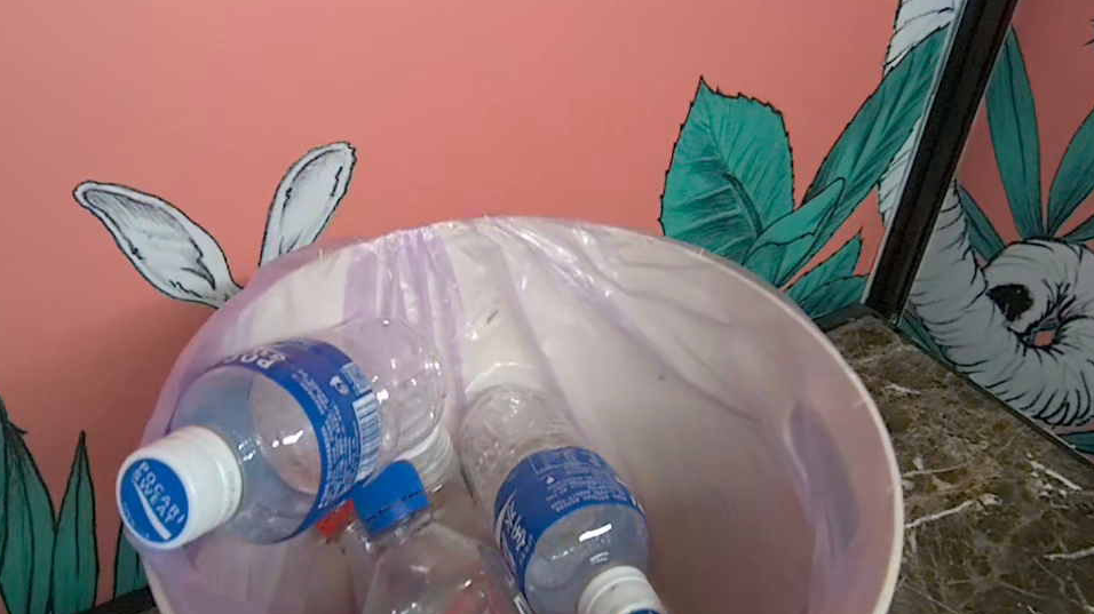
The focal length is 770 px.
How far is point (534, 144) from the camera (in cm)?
57.5
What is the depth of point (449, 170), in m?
0.551
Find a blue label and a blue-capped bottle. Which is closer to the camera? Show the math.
Blue label: at (560, 480), depth ≈ 33.7 cm
Blue-capped bottle: at (301, 413), depth ≈ 26.1 cm
Compare the depths: 26.1 < 33.7
Closer to the camera: blue-capped bottle
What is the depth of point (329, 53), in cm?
47.1
